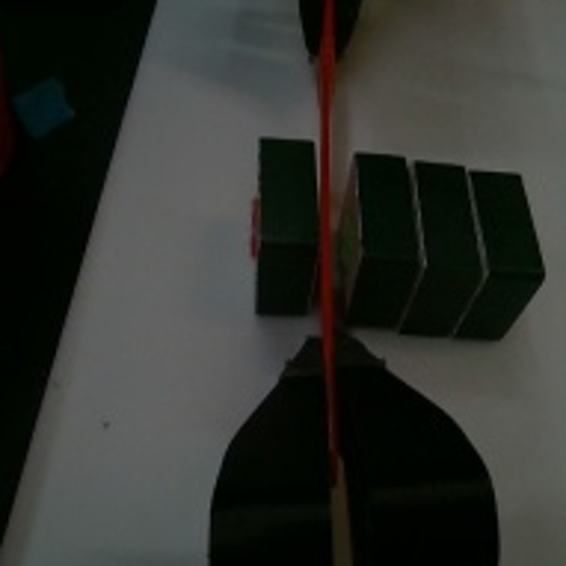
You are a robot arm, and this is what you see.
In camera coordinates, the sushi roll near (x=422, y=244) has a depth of 5.9 inches.
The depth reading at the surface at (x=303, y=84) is 9.0 inches.
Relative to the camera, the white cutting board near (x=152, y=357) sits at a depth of 6.6 inches.
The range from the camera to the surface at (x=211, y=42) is 9.4 inches.
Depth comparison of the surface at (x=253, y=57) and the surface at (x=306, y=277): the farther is the surface at (x=253, y=57).
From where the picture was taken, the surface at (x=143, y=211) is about 7.6 inches away.
